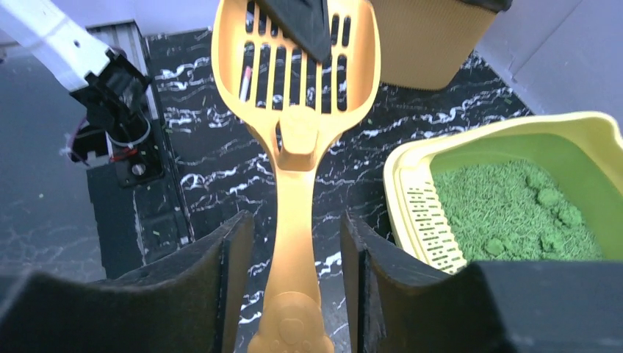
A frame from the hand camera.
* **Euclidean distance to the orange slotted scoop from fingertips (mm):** 126
